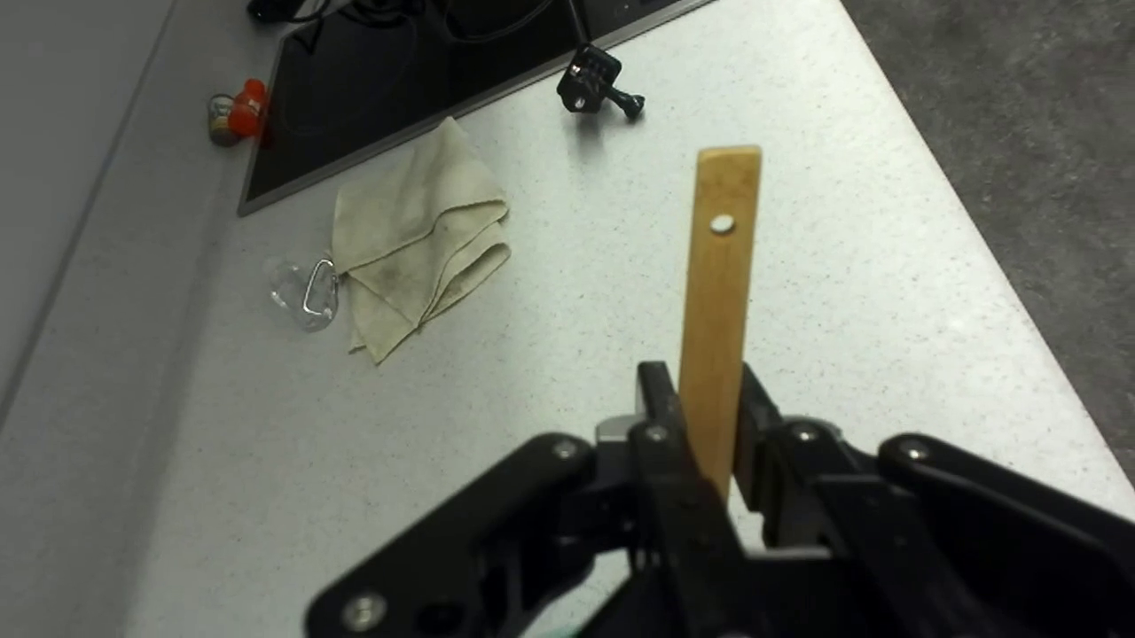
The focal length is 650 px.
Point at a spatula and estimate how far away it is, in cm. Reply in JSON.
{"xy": [721, 283], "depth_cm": 13.5}
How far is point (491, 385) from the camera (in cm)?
41.5
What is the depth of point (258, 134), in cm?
72.0
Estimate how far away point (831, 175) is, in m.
0.385
